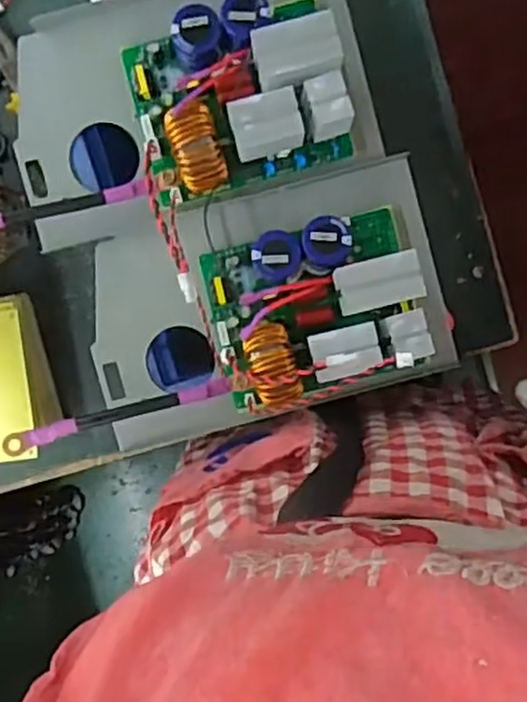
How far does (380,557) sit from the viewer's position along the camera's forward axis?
265 millimetres

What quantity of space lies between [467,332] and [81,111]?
36.8 centimetres

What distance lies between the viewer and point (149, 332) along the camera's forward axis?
1.851ft

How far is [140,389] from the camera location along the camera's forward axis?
22.33 inches

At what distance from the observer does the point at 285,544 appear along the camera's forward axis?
0.930ft

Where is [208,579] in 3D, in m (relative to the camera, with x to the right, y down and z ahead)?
(-0.020, 0.085, 0.265)

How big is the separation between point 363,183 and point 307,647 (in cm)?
40.6

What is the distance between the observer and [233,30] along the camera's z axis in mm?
508

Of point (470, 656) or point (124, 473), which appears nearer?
point (470, 656)

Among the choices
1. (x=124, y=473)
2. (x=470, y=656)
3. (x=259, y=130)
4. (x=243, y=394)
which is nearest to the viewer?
(x=470, y=656)

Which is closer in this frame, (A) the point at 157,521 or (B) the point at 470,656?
(B) the point at 470,656

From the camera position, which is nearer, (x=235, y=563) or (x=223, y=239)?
(x=235, y=563)

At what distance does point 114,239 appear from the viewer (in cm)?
55.7

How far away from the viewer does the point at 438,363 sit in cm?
55.5

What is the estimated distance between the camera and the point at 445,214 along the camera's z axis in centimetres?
63.8

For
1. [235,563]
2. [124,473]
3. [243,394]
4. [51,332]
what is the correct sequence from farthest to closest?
[124,473] → [51,332] → [243,394] → [235,563]

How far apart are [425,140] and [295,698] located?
1.722ft

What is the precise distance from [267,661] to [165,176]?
1.299 feet

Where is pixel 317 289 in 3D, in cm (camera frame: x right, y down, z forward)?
(4.0, -4.5, 52.7)

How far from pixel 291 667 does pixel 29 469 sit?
1.549 feet

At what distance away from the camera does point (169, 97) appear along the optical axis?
1.724 feet

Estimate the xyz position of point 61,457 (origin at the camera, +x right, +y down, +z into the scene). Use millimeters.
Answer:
(-181, 95, 640)

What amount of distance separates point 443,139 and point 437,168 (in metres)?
0.027
